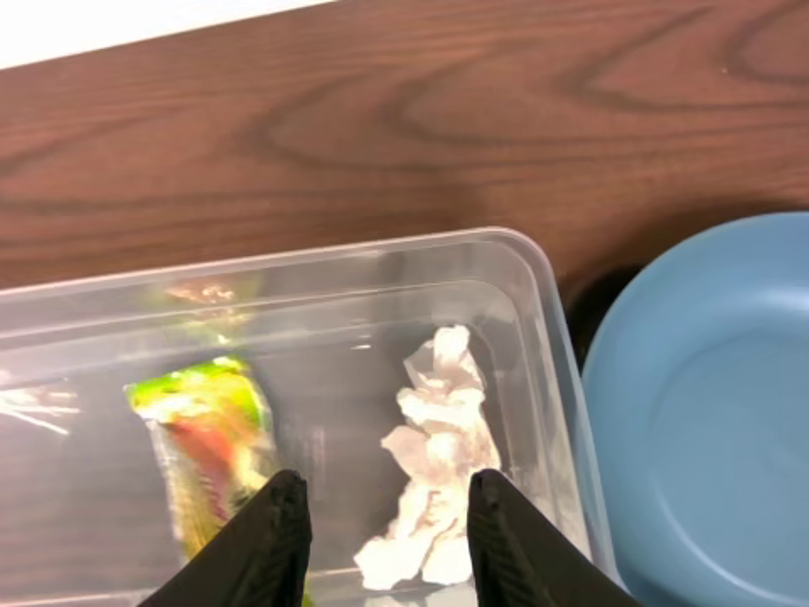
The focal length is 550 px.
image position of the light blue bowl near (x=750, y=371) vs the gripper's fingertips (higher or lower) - Higher
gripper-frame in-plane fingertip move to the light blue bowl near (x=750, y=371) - Right by 17.7 centimeters, down by 7.1 centimeters
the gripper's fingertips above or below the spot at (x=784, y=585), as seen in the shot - Above
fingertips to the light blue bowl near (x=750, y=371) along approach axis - 14.9 centimeters
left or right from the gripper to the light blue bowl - Right
